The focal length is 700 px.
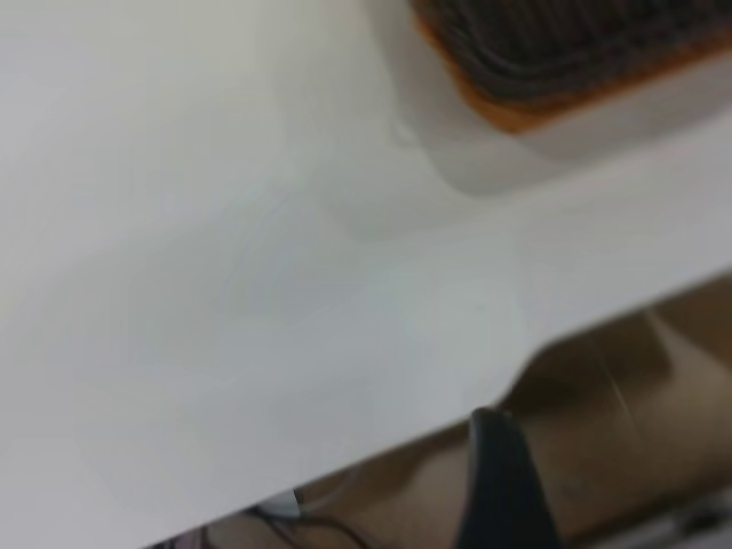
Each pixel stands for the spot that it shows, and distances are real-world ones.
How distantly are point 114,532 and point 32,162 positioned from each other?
0.26 m

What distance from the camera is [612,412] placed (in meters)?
1.30

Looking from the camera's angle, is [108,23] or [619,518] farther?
[619,518]

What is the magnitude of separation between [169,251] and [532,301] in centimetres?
25.1

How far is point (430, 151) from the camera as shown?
1.640 ft

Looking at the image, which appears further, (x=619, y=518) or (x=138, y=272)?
(x=619, y=518)

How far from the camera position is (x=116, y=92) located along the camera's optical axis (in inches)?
20.37

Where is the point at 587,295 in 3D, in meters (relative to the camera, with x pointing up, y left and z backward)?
(-0.009, -0.143, -0.471)

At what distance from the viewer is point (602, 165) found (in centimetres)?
49.3

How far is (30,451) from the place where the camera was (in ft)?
1.50

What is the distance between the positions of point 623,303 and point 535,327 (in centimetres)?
6.1

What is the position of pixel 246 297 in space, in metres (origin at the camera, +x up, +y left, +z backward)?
(-0.010, 0.087, -0.478)

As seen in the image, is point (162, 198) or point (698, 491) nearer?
point (162, 198)

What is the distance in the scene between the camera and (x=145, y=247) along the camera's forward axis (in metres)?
0.49

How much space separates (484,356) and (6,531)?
0.32m

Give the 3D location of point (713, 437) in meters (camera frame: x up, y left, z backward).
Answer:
(-0.282, -0.618, -1.289)

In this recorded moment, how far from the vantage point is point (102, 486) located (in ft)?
1.48

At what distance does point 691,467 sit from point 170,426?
3.642 ft

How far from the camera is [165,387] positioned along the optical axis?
0.46m

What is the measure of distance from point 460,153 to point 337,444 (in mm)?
219

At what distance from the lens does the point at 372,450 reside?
450 mm
